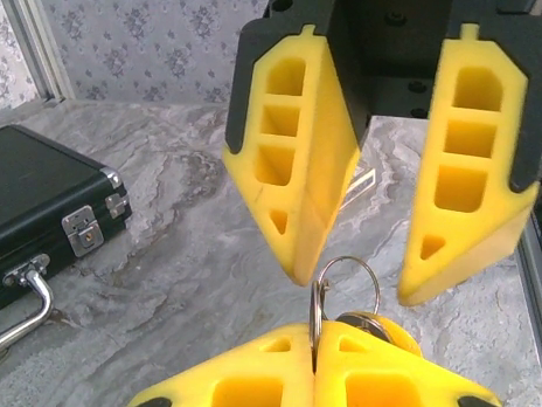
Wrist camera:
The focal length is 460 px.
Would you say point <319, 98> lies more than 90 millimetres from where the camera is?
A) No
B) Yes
B)
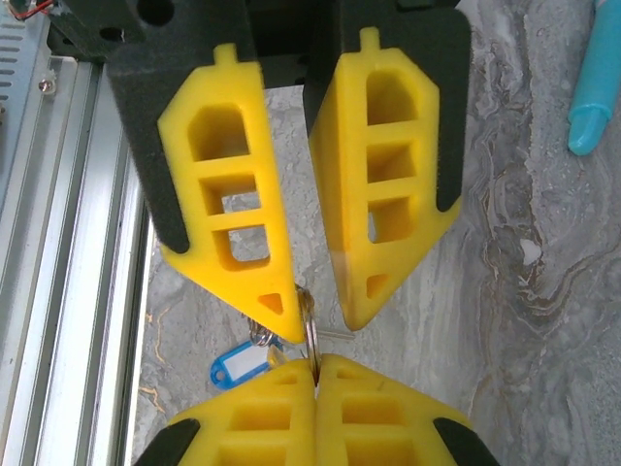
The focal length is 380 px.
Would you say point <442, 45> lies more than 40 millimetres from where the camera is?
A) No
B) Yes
B)
